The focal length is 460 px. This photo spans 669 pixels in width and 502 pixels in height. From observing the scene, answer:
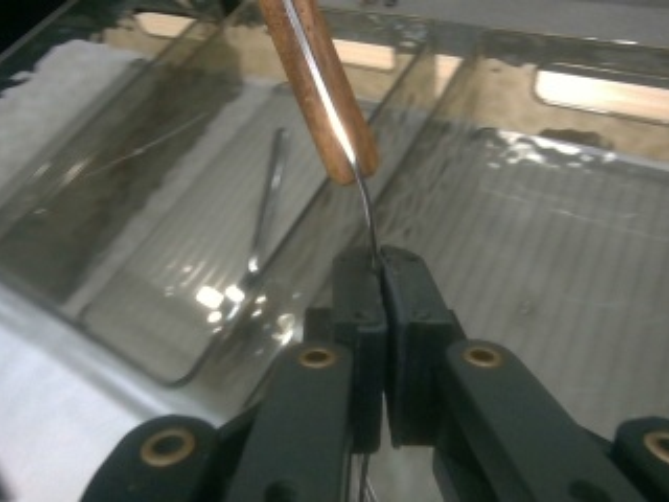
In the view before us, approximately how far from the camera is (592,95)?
0.269 m

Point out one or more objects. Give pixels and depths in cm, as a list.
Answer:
- spoon (264, 224): 31.4 cm
- wooden-handled utensil (320, 84): 9.7 cm

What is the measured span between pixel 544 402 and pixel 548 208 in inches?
9.81

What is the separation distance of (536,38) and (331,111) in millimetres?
217

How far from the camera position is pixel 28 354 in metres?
0.293

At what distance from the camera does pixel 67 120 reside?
0.427m

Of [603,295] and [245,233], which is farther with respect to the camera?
[245,233]

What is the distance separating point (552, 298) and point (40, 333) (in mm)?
321

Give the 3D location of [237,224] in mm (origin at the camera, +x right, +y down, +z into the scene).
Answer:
(-68, -18, 319)

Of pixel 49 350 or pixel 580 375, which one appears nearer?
pixel 580 375

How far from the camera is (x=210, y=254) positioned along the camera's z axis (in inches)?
12.16

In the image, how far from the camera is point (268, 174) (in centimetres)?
34.1

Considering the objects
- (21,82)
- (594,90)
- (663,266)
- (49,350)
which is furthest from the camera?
(21,82)

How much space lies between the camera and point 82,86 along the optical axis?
43.1 centimetres

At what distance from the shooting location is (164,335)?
0.917 ft

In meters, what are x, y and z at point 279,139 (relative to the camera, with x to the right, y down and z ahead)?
(-0.044, -0.089, 0.361)

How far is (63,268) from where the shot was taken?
0.298m

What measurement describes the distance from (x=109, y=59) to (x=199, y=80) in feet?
0.602
